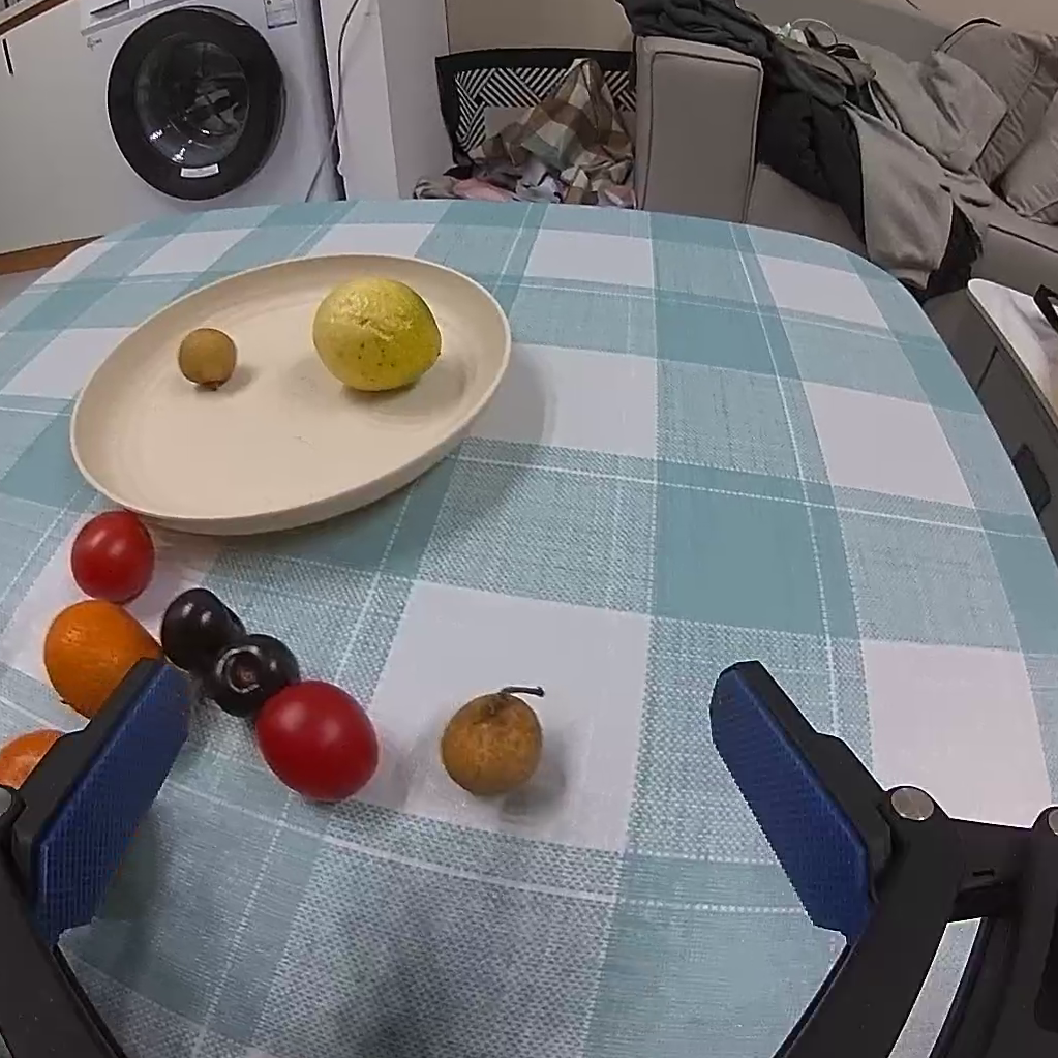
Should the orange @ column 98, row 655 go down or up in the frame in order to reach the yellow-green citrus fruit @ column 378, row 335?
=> up
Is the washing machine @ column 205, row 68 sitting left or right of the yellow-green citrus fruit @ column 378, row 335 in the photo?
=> left
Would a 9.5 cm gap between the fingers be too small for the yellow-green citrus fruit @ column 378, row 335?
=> No.
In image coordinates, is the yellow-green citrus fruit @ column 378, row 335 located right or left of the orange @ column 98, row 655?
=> right
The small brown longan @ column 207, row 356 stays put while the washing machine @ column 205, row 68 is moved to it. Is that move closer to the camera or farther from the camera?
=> closer
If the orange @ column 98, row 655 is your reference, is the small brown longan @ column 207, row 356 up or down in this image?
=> up
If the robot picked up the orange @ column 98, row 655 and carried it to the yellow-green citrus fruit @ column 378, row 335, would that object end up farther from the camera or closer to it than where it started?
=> farther
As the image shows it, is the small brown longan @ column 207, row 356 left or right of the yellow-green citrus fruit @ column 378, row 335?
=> left
